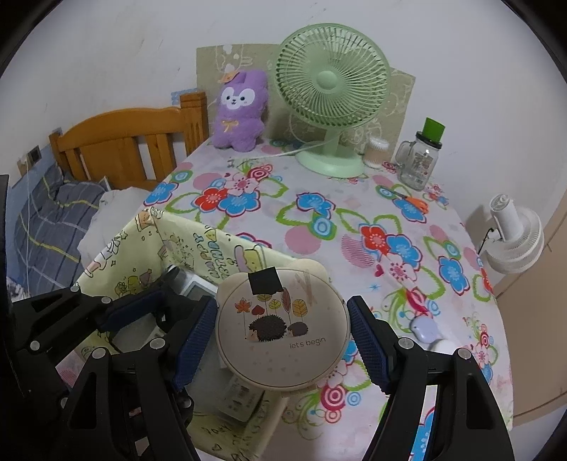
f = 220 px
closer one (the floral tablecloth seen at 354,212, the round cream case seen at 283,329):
The round cream case.
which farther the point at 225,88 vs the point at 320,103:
The point at 225,88.
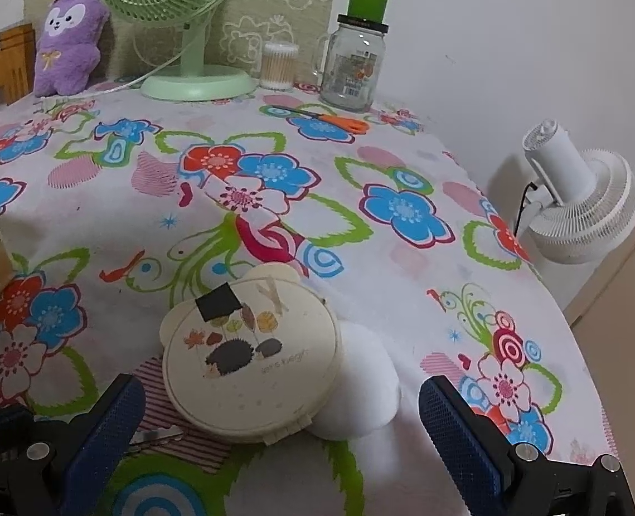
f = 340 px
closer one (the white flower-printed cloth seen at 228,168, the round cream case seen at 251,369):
The round cream case.
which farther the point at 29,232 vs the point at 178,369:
The point at 29,232.
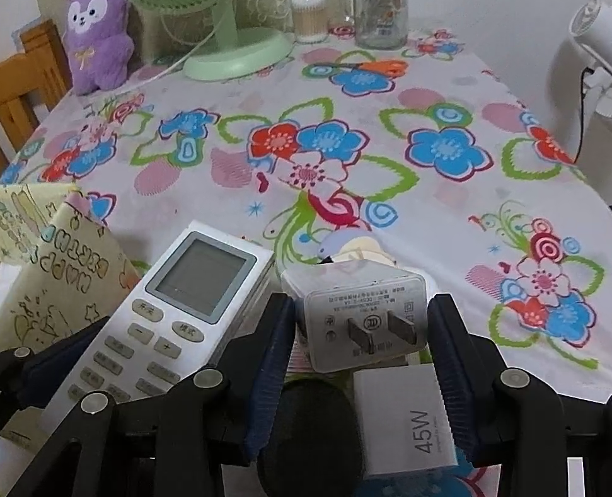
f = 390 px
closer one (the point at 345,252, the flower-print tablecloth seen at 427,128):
The point at 345,252.
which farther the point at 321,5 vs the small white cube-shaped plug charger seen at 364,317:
The point at 321,5.
